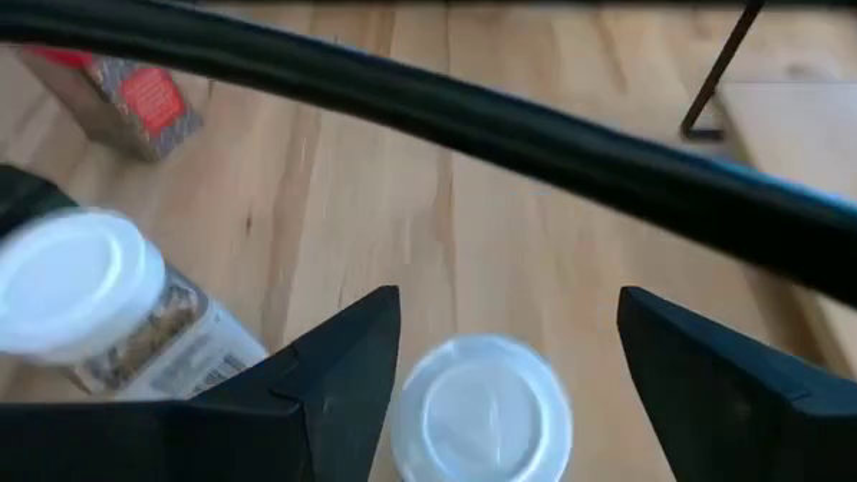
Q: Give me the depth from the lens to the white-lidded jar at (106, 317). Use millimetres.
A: Roughly 129 mm.
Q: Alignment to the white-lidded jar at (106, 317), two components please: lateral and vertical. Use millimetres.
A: Left: 112 mm, down: 14 mm.
